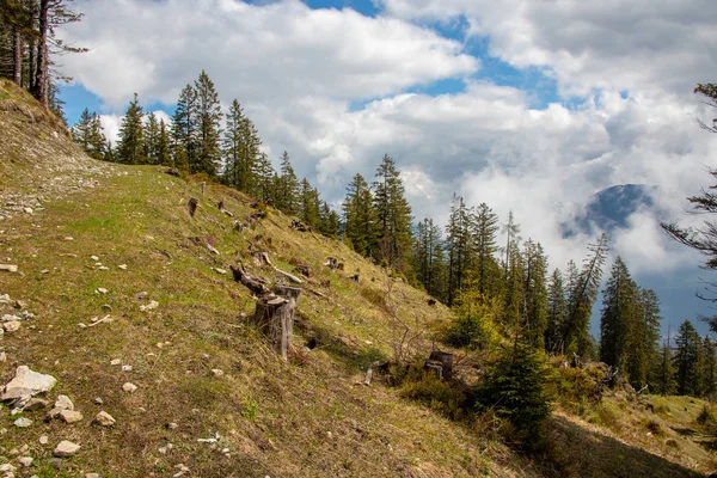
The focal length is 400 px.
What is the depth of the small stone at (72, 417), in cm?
460.2
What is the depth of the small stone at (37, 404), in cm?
458.6
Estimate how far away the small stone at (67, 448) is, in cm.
421.1
